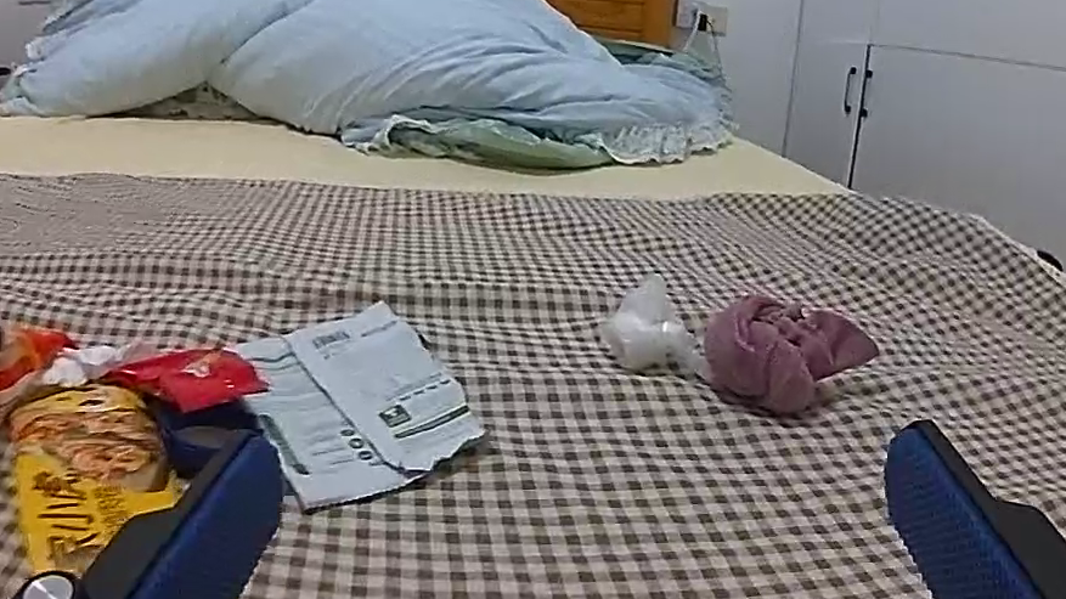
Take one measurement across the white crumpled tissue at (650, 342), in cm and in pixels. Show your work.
Real size: about 4.9 cm
Opposite edges: (616, 361), (684, 324)
Size in the image = sqrt((684 - 616)^2 + (361 - 324)^2) = 77 px
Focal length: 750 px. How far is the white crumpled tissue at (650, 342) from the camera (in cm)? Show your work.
Distance from the camera = focal length * real size / size in the image = 750 * 4.9 / 77 = 47.7 cm
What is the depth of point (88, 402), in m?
0.30
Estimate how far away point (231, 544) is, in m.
0.09
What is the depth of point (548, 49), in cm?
126.7
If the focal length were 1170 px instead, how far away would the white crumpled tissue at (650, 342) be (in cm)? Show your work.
Distance from the camera = focal length * real size / size in the image = 1170 * 4.9 / 77 = 74.5 cm
